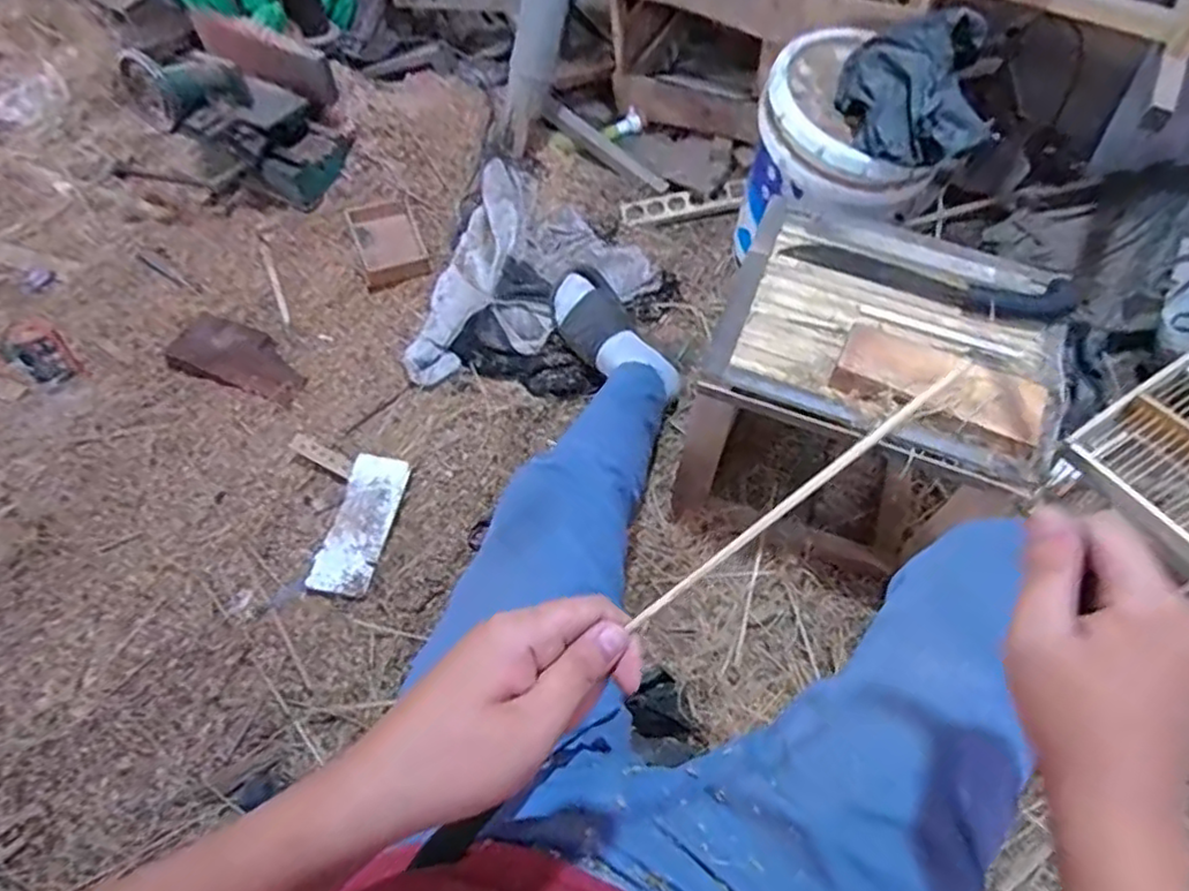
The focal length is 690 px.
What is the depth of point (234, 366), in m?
1.166
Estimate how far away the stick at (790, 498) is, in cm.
32.0
